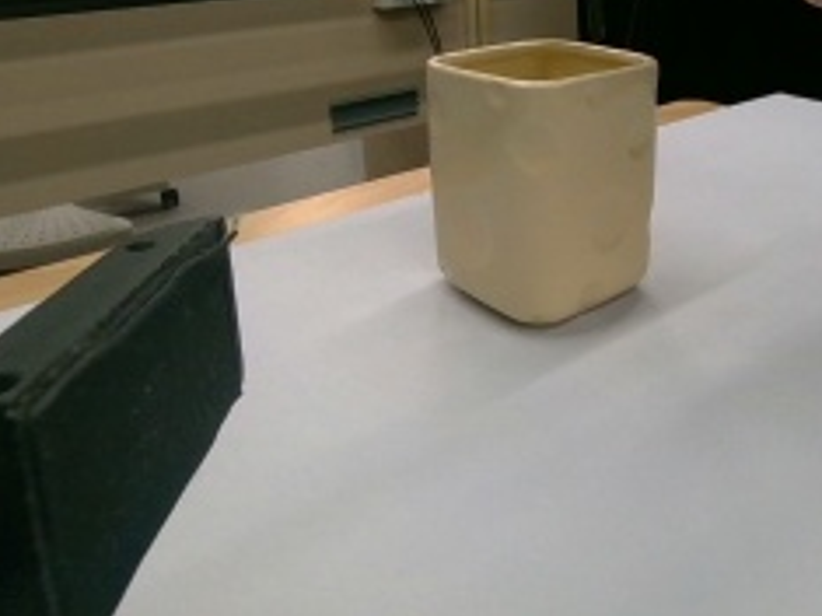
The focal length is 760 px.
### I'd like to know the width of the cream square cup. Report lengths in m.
Roughly 0.096 metres

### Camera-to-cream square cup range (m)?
Roughly 0.297 metres

